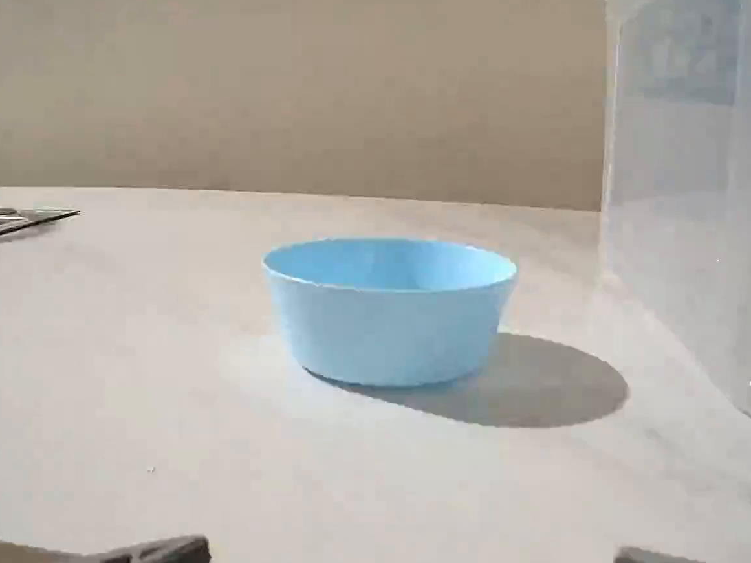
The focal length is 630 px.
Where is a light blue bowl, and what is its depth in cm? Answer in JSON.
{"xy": [372, 312], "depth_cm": 24.6}
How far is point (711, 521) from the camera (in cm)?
18.8
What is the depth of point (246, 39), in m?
1.057
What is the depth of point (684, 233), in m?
0.327
